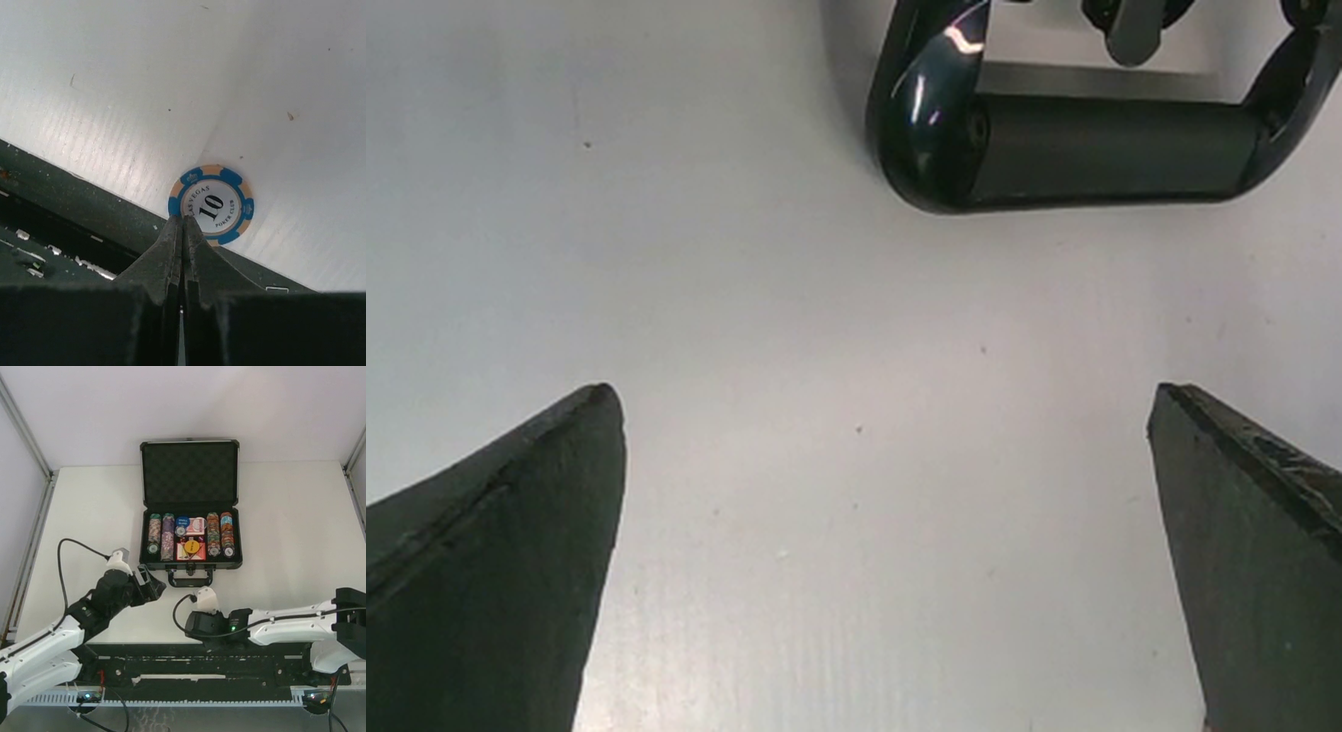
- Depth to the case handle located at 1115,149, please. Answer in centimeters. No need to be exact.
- around 24 cm
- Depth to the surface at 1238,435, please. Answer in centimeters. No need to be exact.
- around 12 cm
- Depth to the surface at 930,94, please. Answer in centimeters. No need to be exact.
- around 20 cm
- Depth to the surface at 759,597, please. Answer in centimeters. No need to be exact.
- around 22 cm
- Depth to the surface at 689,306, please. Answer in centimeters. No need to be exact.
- around 21 cm
